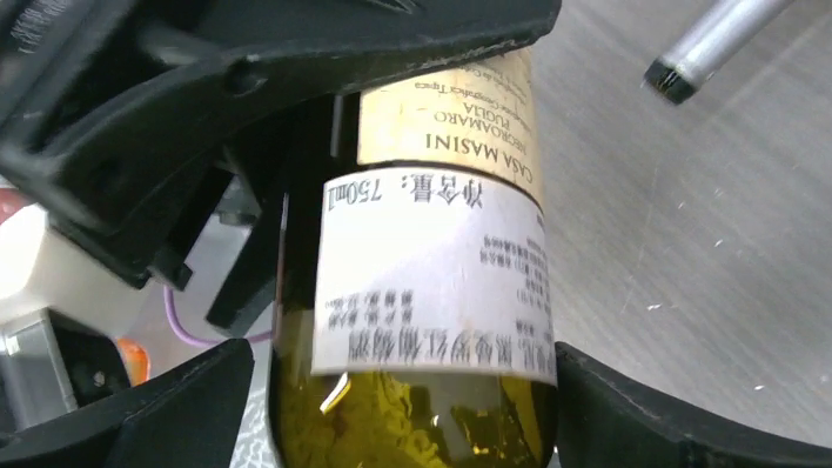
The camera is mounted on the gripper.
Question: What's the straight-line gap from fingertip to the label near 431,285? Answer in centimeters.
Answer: 5.1 cm

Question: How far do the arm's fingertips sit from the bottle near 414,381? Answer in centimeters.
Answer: 5.1 cm

